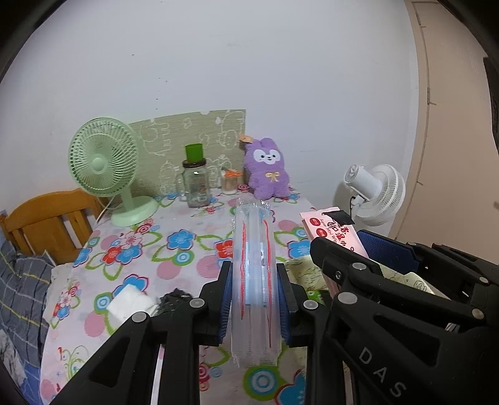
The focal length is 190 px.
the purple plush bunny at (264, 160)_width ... 11.7 cm
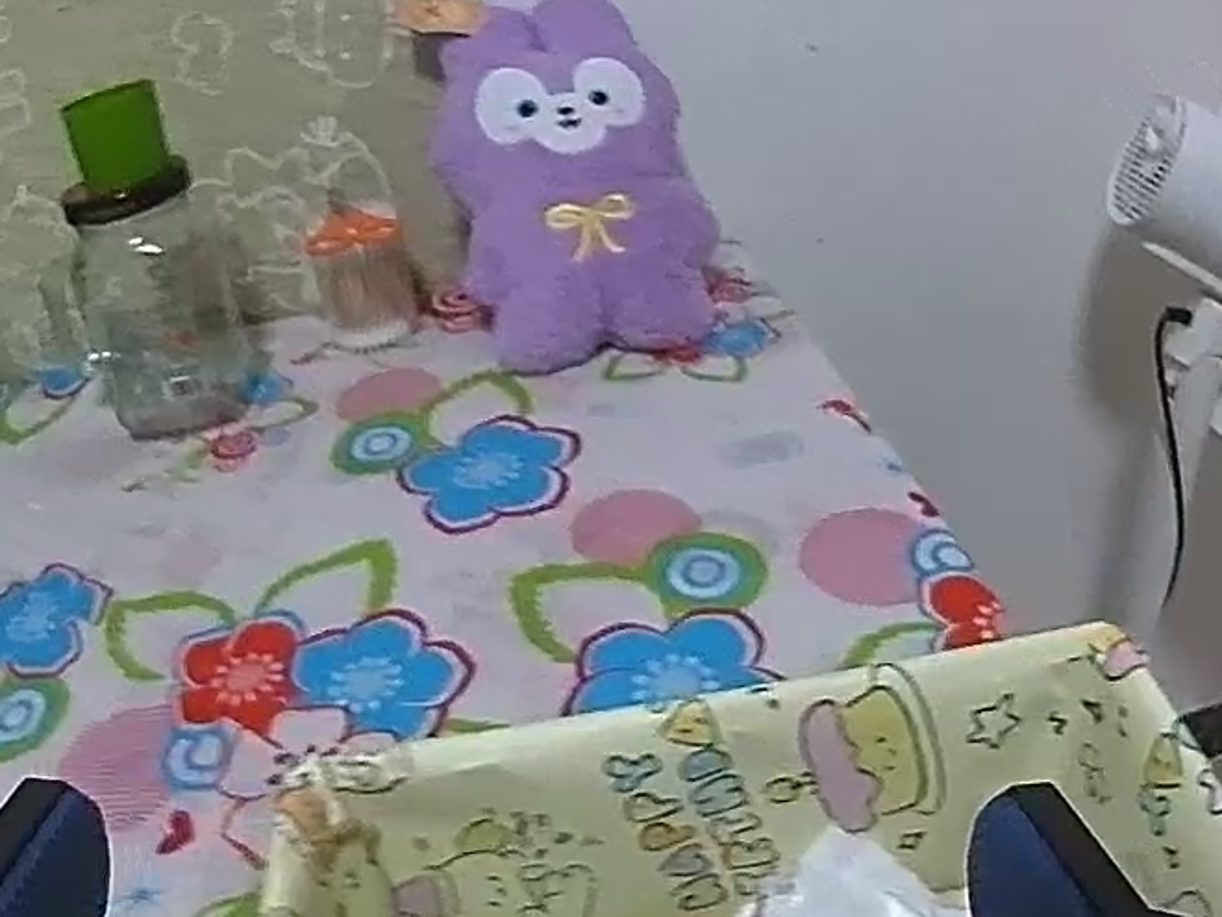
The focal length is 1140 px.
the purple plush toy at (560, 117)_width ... 12.2 cm
